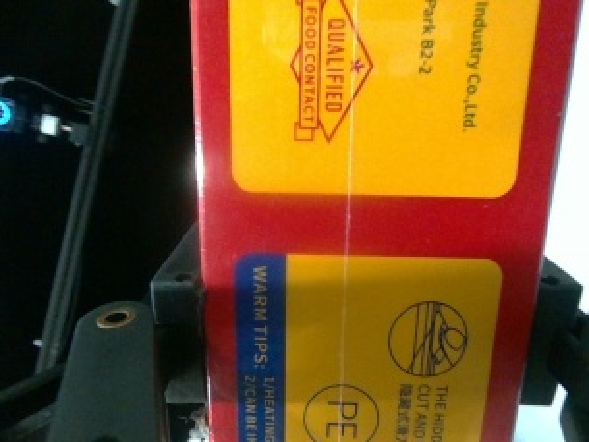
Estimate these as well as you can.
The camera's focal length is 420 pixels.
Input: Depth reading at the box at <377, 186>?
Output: 7 centimeters
